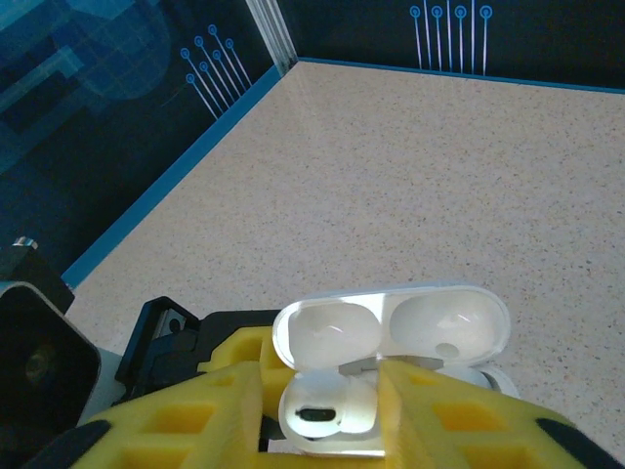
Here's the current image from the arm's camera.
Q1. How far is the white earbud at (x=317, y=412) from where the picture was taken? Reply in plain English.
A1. Its depth is about 9.4 cm.

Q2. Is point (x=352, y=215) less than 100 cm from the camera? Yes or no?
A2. yes

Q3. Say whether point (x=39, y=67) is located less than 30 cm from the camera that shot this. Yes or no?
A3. no

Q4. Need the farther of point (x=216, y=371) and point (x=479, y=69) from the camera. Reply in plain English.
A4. Point (x=479, y=69) is the farther one.

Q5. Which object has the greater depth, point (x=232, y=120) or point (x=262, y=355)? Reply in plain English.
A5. Farther: point (x=232, y=120)

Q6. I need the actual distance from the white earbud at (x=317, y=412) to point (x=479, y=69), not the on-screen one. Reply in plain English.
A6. Somewhere around 64.6 cm.

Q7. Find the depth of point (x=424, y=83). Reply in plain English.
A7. I'd estimate 61.7 cm.

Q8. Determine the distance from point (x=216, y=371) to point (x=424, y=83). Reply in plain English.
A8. It's about 63.6 cm.

